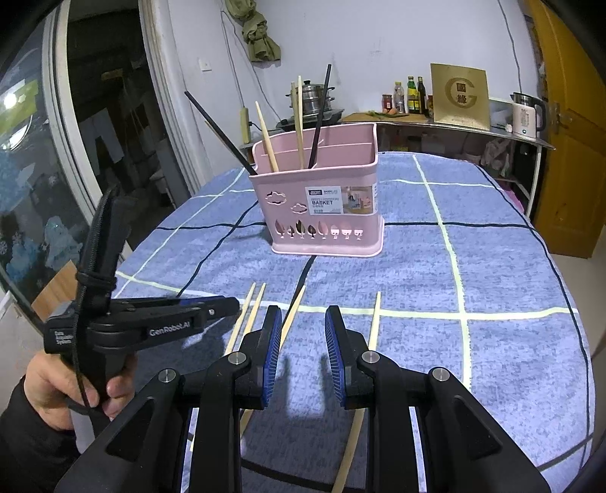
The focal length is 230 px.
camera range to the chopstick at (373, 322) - 19.3 cm
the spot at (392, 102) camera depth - 118.4 cm
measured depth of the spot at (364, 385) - 6.7 cm
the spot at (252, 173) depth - 25.4 cm
